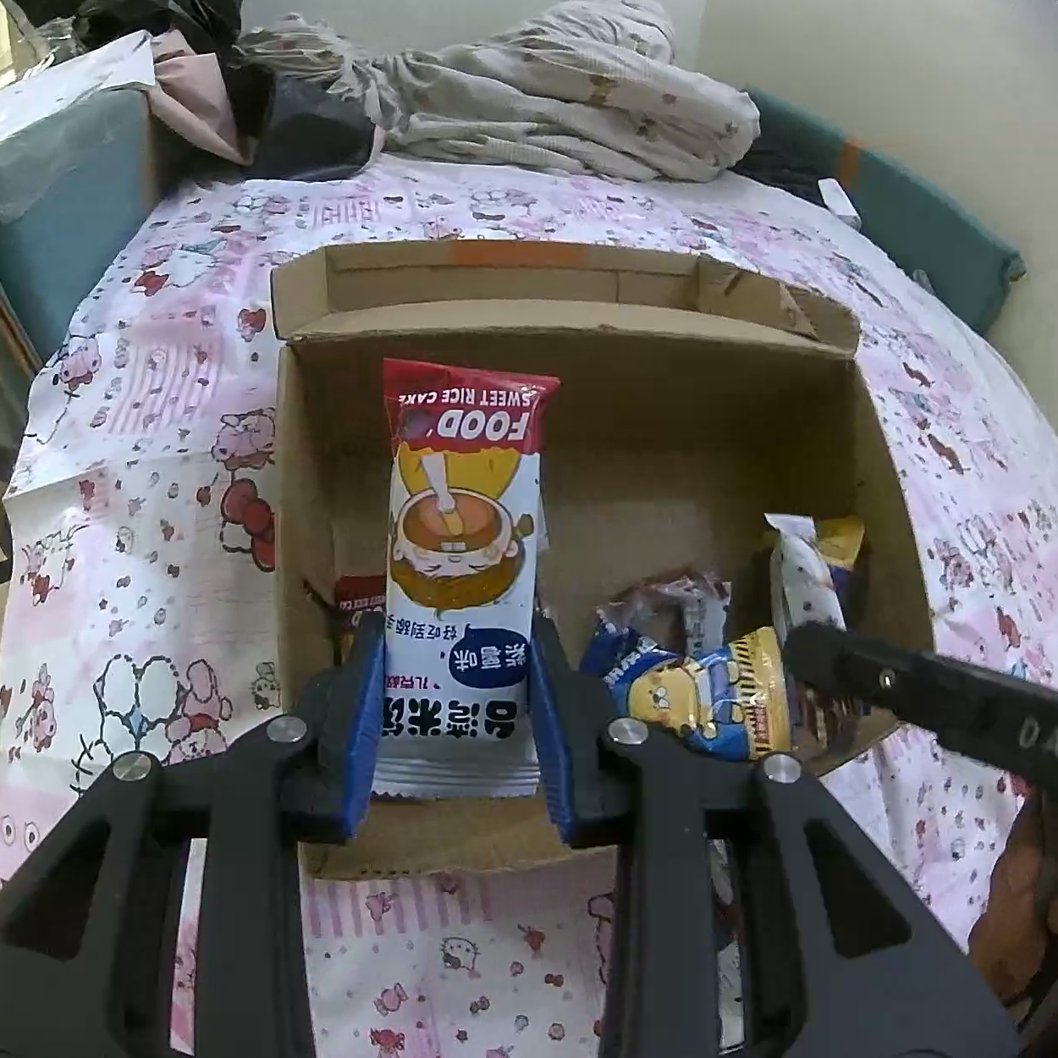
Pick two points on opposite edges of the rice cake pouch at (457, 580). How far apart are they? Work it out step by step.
True size: about 3.2 cm
Edge pixels: (387, 577), (534, 584)
Size in pixels = sqrt((534 - 387)^2 + (584 - 577)^2) = 147 px
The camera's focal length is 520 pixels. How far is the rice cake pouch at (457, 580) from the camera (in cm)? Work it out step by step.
Distance from the camera = focal length * true size / size in pixels = 520 * 3.2 / 147 = 11.3 cm
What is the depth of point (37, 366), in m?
0.33
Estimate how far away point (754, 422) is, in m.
0.27
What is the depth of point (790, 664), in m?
0.13
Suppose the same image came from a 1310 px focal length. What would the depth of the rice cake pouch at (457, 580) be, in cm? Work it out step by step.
Distance from the camera = focal length * true size / size in pixels = 1310 * 3.2 / 147 = 28.5 cm
